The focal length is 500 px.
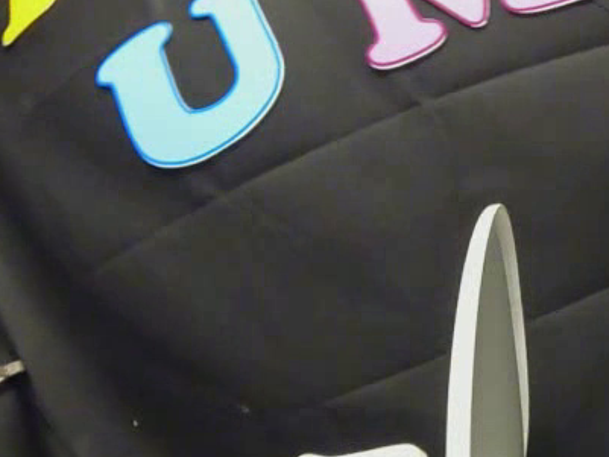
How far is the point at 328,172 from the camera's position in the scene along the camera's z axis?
69.5 centimetres

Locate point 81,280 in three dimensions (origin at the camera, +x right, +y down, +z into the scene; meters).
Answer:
(-0.426, 0.087, 0.858)

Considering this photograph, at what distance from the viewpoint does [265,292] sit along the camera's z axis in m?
0.743

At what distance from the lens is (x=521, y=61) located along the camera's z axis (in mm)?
599

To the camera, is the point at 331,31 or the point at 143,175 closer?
the point at 331,31

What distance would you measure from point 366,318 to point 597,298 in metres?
0.335

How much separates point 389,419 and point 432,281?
0.263 metres

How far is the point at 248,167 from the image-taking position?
730 mm

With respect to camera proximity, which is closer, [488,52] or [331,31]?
[488,52]

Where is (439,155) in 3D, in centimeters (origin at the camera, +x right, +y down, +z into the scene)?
(17.5, -11.4, 64.7)

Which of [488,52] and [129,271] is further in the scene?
[129,271]

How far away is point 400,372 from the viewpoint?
69.6cm

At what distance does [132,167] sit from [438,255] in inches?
20.43

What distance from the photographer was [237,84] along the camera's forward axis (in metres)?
0.726

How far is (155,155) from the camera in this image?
77.8 centimetres

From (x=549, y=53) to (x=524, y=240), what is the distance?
1.000ft

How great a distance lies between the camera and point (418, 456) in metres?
0.482
